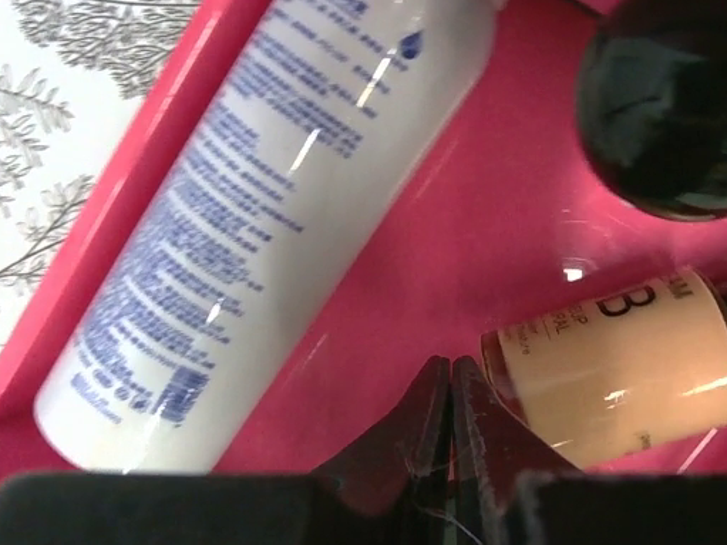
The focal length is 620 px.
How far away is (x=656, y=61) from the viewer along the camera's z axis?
0.06 metres

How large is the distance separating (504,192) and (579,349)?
4.8 cm

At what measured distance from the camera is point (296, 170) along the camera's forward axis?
123 millimetres

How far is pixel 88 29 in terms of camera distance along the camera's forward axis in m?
0.19

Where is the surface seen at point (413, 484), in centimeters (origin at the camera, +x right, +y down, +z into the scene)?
(0.6, 2.6, 7.4)

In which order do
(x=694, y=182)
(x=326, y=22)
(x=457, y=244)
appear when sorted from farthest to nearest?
(x=457, y=244)
(x=326, y=22)
(x=694, y=182)

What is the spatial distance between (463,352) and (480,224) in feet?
0.12

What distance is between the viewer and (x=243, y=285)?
5.12 inches

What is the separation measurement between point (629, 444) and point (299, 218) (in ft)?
0.28

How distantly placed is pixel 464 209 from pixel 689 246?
2.32 inches

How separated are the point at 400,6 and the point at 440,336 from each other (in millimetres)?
86

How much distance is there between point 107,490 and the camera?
3.5cm

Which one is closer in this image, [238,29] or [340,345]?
[238,29]

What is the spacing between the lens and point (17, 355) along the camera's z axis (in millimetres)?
152

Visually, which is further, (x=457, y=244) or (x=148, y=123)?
(x=457, y=244)

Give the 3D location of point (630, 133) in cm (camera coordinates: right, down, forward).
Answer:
(3.1, -1.6, 6.9)

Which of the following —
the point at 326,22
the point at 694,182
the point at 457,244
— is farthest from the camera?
the point at 457,244

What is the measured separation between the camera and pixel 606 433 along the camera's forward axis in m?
0.12

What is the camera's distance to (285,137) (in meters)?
0.12

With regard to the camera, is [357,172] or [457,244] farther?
[457,244]

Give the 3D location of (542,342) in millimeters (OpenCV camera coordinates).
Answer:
(39, 15, 130)

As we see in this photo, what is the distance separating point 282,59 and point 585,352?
8.5cm

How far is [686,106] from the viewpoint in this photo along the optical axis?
6.4 cm
